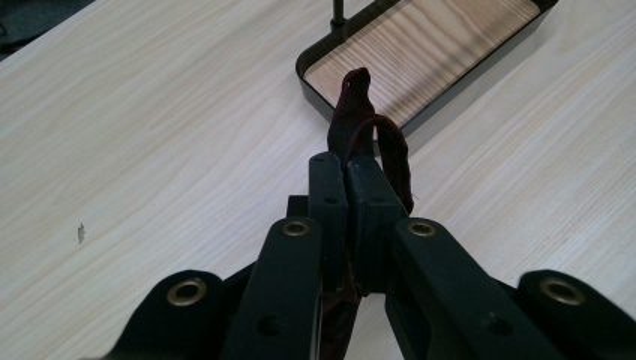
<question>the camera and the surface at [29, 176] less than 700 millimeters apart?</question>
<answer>Yes</answer>
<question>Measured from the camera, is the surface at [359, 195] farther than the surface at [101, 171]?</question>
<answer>No</answer>
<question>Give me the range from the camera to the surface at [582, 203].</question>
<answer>Roughly 225 millimeters</answer>
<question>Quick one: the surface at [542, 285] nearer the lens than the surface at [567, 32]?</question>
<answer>Yes</answer>
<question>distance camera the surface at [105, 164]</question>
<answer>Roughly 274 millimeters</answer>
